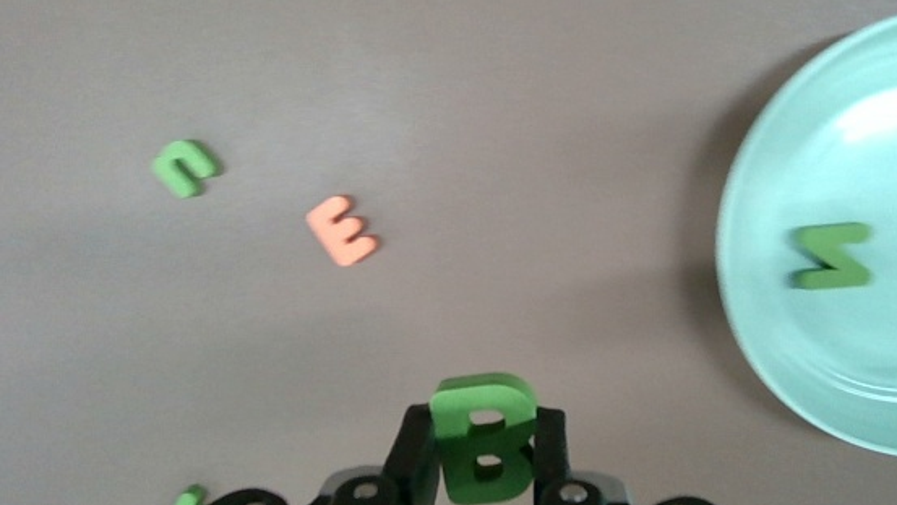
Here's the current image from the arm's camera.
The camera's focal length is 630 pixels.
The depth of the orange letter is 30 centimeters.
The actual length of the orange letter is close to 3 centimeters.
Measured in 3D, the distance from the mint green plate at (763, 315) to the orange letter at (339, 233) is 20 centimeters.
